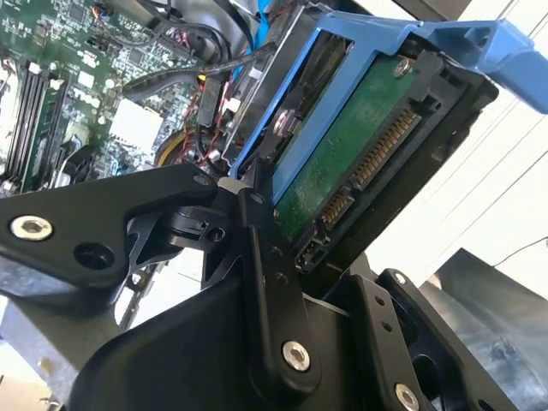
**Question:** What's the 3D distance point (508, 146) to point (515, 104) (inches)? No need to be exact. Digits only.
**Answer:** 2

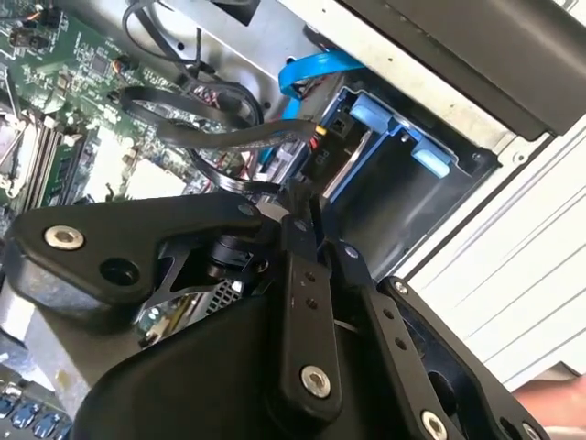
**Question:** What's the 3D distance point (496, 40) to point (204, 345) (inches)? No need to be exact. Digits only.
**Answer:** 5

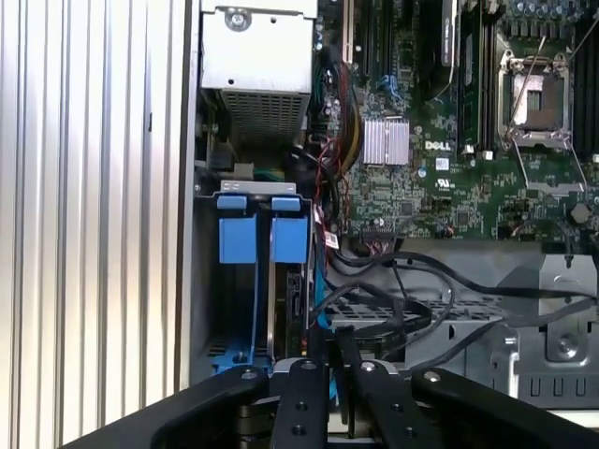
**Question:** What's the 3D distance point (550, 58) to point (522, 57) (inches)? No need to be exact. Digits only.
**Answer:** 1

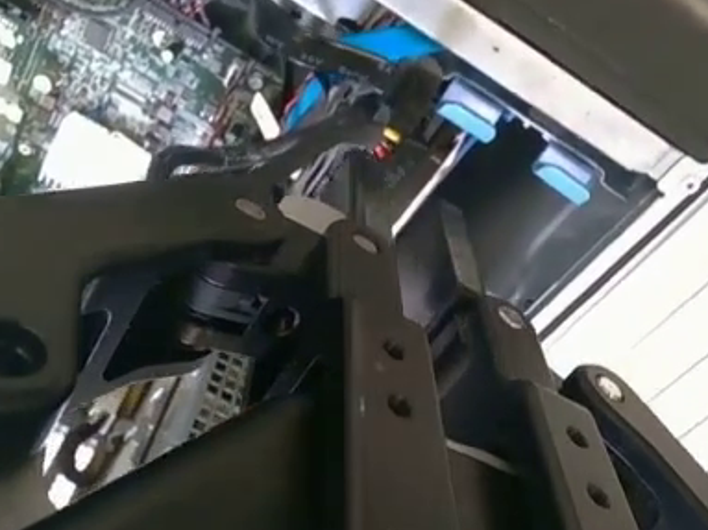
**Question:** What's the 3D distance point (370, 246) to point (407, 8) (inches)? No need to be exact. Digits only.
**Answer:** 3

